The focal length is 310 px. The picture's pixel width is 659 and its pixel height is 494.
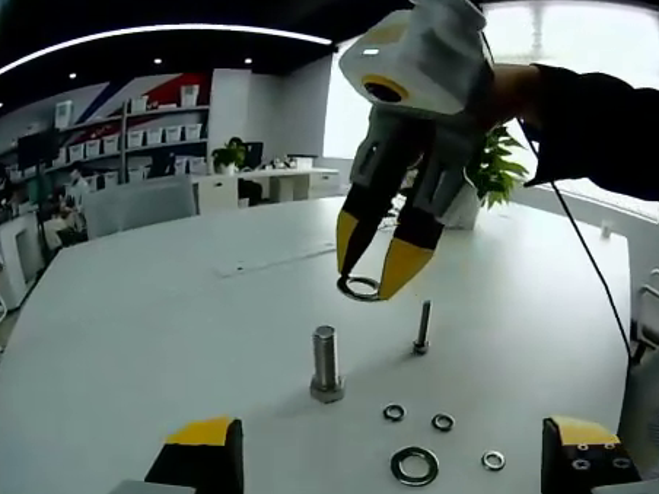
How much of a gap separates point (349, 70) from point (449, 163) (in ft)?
0.269

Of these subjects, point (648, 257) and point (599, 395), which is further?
point (648, 257)

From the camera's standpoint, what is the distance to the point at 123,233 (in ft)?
2.756

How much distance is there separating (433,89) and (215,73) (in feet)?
18.923

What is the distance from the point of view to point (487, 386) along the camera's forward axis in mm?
249

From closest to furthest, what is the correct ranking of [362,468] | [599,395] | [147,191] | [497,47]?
[362,468]
[599,395]
[147,191]
[497,47]

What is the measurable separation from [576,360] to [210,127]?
18.290 feet

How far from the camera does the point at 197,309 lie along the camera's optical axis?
399 millimetres

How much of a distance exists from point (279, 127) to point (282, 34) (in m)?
1.867

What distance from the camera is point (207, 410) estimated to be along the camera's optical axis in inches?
8.94

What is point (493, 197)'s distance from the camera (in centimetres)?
87.1

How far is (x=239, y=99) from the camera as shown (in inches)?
196.71

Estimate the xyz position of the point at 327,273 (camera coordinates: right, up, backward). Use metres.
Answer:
(-0.004, -0.045, -0.528)

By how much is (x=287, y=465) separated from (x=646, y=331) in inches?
55.68

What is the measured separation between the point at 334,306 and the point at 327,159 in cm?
439.3

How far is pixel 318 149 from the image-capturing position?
4.722 meters

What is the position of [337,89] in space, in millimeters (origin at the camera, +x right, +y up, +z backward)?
(30, 2396, -4266)

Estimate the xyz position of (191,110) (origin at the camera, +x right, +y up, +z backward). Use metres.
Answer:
(-2.385, 2.338, -4.488)

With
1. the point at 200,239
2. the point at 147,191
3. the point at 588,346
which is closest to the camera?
the point at 588,346

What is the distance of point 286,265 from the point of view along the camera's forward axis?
55.9 cm

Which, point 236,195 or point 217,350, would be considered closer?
point 217,350

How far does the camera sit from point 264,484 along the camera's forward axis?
0.162 m

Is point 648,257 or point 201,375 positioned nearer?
point 201,375
